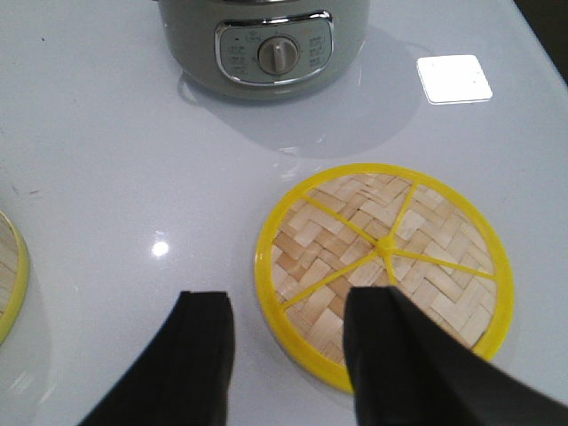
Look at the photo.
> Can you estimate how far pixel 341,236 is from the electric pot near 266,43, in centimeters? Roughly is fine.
20
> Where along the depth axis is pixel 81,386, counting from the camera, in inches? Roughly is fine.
14
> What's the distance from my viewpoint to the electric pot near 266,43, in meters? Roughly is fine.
0.43
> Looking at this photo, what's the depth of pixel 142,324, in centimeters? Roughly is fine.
38
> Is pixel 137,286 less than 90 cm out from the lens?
yep
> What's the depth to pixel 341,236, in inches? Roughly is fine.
15
